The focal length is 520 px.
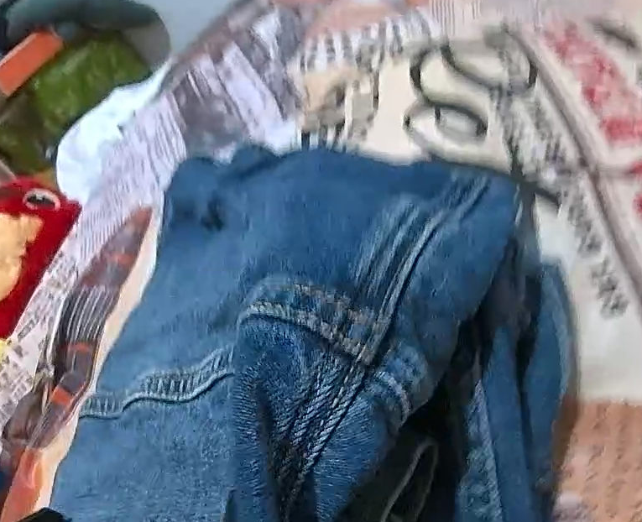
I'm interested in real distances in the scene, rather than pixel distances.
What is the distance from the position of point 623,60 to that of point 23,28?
1612mm

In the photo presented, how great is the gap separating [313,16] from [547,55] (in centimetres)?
32.9

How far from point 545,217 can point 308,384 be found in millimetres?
188

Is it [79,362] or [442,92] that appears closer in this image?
[442,92]

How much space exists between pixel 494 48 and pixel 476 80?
0.042 m

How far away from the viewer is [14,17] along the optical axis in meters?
1.279

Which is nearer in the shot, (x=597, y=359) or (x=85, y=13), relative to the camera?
(x=597, y=359)

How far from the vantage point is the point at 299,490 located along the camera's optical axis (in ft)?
0.349

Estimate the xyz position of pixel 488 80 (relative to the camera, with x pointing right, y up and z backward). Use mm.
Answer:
(108, 122, -312)

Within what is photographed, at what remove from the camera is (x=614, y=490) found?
0.170 metres

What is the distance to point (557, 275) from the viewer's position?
206 mm

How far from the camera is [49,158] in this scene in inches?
62.45

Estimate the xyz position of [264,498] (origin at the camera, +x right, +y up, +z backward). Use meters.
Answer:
(-0.011, -0.048, -0.097)

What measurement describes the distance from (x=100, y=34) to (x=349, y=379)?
1821 millimetres

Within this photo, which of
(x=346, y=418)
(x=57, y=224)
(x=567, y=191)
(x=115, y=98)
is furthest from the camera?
(x=115, y=98)

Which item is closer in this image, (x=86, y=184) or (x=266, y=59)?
(x=266, y=59)

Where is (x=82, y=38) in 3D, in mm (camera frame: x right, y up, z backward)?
(-758, 782, -1478)

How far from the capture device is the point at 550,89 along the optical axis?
11.43 inches

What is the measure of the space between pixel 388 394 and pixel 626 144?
0.771 feet

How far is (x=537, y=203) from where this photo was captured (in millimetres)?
256

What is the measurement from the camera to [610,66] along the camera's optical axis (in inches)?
11.49

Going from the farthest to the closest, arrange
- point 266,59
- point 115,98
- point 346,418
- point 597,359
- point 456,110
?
point 115,98, point 266,59, point 456,110, point 597,359, point 346,418

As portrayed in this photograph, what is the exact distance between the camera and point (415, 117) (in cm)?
32.2
